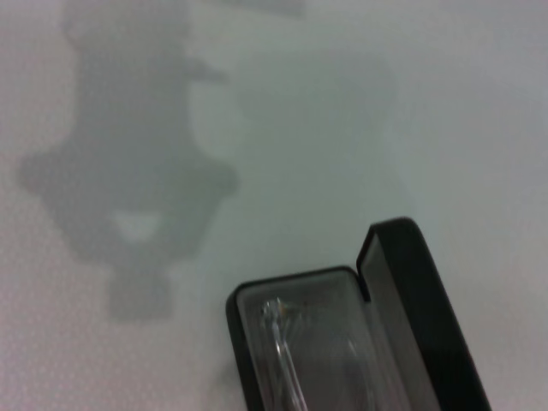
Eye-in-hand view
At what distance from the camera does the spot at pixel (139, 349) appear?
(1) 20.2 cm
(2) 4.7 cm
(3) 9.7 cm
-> (1) 20.2 cm
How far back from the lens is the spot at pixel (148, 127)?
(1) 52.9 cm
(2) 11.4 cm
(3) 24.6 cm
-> (3) 24.6 cm
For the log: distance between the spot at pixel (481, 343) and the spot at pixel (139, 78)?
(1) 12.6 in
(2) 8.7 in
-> (2) 8.7 in
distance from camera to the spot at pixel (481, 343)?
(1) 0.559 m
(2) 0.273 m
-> (2) 0.273 m
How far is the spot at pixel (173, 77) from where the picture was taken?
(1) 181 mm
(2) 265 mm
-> (2) 265 mm
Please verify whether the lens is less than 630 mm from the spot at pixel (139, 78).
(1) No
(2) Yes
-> (2) Yes
